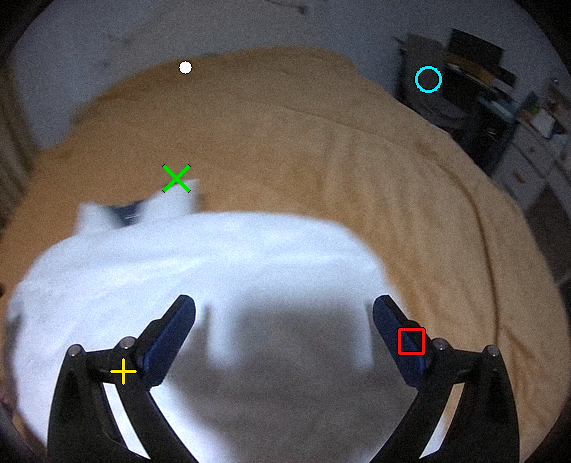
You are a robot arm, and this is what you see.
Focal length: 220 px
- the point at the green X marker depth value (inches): 12
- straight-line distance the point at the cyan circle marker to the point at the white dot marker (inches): 53
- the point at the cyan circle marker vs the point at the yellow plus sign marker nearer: point at the yellow plus sign marker
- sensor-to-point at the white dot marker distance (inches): 29
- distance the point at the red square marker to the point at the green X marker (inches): 14
